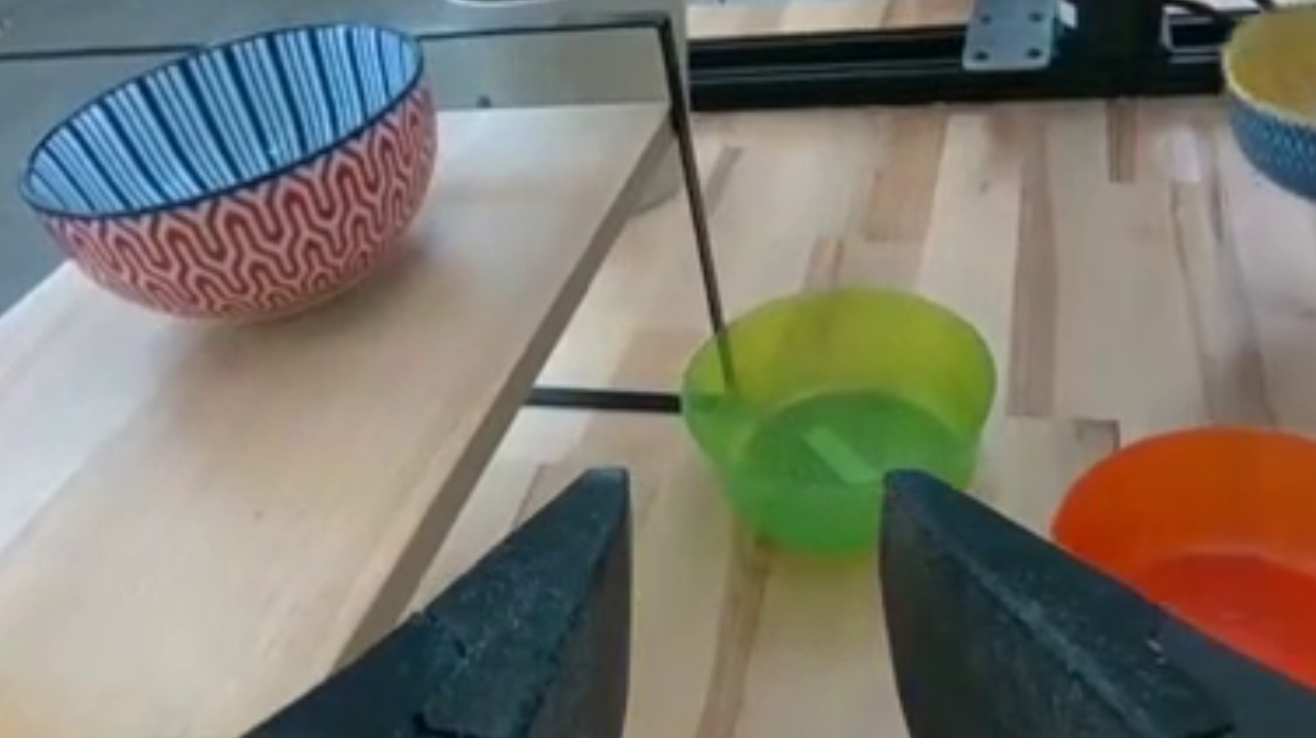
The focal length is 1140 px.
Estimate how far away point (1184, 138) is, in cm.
60.5
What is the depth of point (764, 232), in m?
0.606
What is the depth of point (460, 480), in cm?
27.6
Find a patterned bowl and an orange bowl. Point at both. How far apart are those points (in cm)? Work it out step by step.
Patterned bowl: at (218, 134), depth ≈ 38.1 cm
Orange bowl: at (1310, 557), depth ≈ 36.9 cm
Offset in the image plane ≈ 38.8 cm
Depth offset = 38.1 − 36.9 = 1.2 cm
Straight-line distance = √(offset in the image plane² + depth offset²) = √(38.8² + 1.2²) = 38.8 cm
